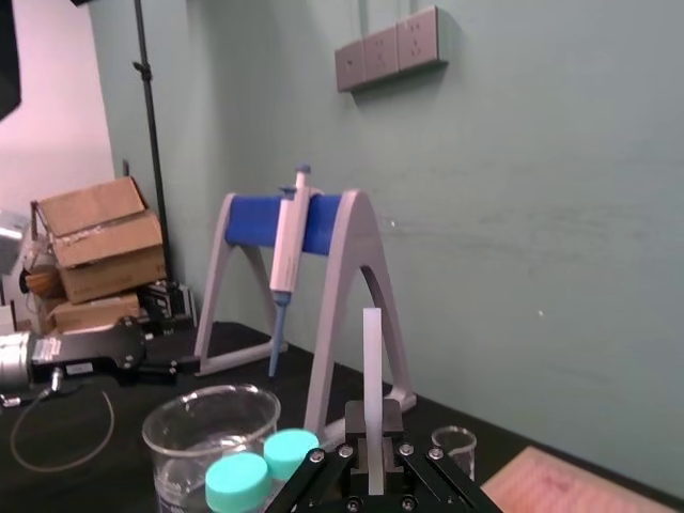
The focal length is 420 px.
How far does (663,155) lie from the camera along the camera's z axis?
53.2 centimetres

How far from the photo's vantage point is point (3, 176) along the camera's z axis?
2.07 m

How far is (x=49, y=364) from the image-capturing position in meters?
0.39

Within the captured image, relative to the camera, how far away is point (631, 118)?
55.1cm

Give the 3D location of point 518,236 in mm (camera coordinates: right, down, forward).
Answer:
(283, -44, 687)

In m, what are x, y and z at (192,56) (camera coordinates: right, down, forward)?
(-0.521, -0.704, 1.418)

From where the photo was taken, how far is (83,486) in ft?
1.31

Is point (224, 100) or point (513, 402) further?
point (224, 100)

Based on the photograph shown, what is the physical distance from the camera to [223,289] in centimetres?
156.6

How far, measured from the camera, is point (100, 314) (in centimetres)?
161.8

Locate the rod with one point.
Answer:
[373, 359]

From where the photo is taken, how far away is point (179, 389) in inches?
23.66

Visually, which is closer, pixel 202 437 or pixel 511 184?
pixel 202 437

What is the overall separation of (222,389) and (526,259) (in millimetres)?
532

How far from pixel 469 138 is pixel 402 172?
0.16 m

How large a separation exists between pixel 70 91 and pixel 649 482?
2740 millimetres

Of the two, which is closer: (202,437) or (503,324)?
(202,437)

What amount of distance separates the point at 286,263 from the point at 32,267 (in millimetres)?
1853
